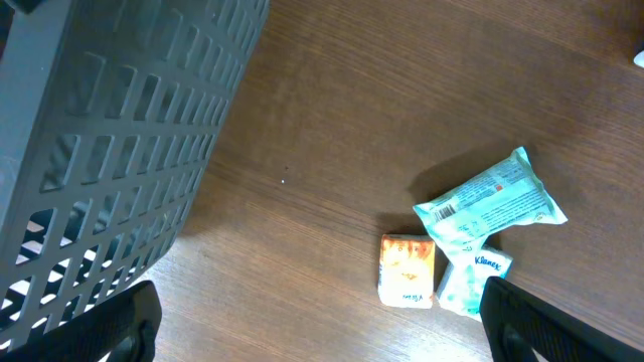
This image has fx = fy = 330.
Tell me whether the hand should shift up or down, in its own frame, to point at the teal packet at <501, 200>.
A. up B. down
B
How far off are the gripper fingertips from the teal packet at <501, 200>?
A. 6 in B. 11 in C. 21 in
B
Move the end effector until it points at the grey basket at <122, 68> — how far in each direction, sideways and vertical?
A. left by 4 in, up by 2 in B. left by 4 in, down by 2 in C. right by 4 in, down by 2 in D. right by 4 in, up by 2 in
A
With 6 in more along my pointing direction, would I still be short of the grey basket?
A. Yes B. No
B
